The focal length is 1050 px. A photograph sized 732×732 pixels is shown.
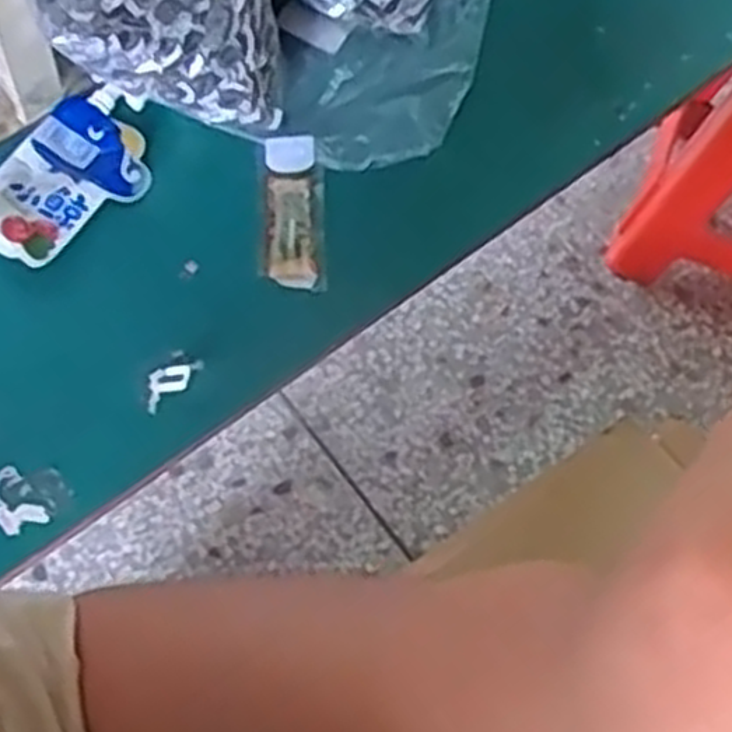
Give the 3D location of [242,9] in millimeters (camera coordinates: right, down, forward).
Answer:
(-96, -273, 803)

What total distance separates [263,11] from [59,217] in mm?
228

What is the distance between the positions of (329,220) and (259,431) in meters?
0.79

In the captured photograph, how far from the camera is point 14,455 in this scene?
751mm

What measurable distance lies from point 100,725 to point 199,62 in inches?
23.76

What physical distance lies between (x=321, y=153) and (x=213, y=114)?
9.3 cm

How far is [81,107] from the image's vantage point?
863mm

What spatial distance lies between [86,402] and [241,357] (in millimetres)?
122

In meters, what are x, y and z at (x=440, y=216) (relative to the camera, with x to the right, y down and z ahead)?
(0.057, -0.119, 0.844)

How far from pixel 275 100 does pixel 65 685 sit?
0.64m

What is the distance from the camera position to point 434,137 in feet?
2.85

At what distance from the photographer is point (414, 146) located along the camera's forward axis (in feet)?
2.80

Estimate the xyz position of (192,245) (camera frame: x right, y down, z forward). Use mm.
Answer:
(-140, -96, 831)

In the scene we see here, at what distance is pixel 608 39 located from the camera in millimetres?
930

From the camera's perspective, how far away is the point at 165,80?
0.80m

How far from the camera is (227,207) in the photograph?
0.84 metres

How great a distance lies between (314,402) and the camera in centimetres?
163.1

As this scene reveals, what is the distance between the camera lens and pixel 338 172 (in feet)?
2.82
